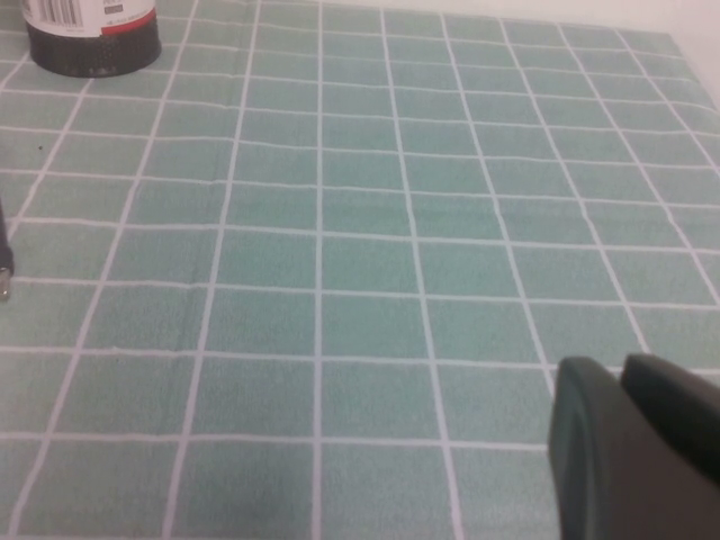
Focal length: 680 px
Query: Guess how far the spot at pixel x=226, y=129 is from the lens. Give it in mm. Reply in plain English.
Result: Along the camera's viewing axis, the spot at pixel x=226, y=129 is 412 mm out.
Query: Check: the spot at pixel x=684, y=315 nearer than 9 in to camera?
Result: No.
